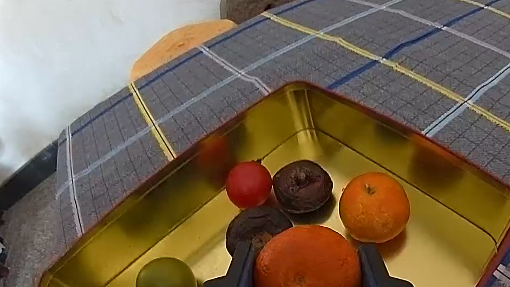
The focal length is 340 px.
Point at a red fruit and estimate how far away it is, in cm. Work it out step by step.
Location: (248, 180)
Endpoints: (225, 189), (271, 179)
Size in the image = √((271 - 225)² + (189 - 179)²) = 47 px
Real size ≈ 3.0 cm
Depth = focal length · real size / size in the image = 340 · 3.0 / 47 = 21.7 cm
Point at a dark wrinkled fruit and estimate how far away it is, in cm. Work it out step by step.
Location: (302, 183)
Endpoints: (276, 195), (330, 177)
Size in the image = √((330 - 276)² + (195 - 177)²) = 57 px
Real size ≈ 3.6 cm
Depth = focal length · real size / size in the image = 340 · 3.6 / 57 = 21.5 cm
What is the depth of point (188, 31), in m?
0.930
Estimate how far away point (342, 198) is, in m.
0.189
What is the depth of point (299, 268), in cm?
10.4
